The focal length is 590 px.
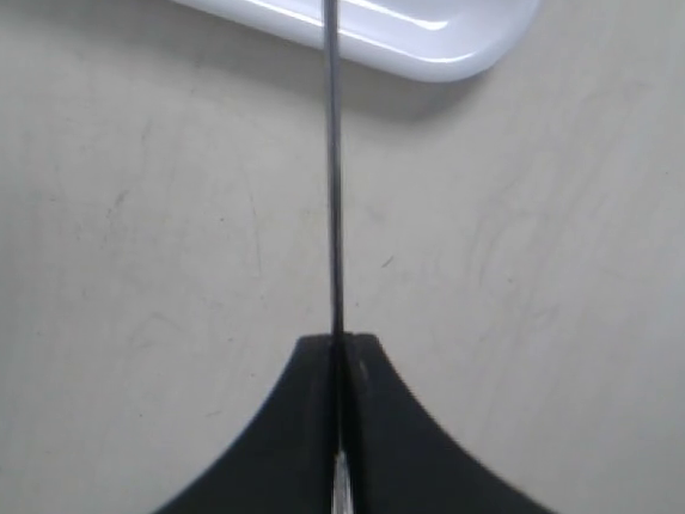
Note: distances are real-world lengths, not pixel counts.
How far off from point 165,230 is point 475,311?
0.345ft

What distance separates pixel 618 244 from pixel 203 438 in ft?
0.508

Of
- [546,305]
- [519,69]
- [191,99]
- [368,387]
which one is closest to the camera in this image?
[368,387]

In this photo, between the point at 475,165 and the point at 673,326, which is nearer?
the point at 475,165

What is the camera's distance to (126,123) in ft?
0.523

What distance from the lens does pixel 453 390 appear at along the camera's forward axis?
0.208m

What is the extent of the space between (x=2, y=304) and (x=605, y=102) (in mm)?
194

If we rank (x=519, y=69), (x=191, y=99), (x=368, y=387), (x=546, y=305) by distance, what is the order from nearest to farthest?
1. (x=368, y=387)
2. (x=191, y=99)
3. (x=519, y=69)
4. (x=546, y=305)

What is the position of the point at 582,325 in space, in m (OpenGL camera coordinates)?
(0.086, -0.024, -0.215)

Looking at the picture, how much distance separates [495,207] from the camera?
195 mm

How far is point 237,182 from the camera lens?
17.1 centimetres

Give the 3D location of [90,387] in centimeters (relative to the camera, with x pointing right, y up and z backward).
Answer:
(-7.4, -3.8, -17.6)

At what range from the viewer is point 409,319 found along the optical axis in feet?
0.647

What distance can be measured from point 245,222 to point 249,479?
112 millimetres

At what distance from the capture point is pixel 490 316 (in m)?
0.205

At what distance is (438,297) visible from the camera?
198 millimetres

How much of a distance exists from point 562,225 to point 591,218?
0.036 feet

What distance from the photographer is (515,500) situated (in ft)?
0.216

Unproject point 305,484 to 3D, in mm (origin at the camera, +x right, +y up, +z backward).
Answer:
(-4, -26, -69)

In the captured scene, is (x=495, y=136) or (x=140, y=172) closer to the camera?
(x=140, y=172)

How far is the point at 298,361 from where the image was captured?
0.339ft

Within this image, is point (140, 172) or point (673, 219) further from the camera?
point (673, 219)

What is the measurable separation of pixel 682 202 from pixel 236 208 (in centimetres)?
15.7
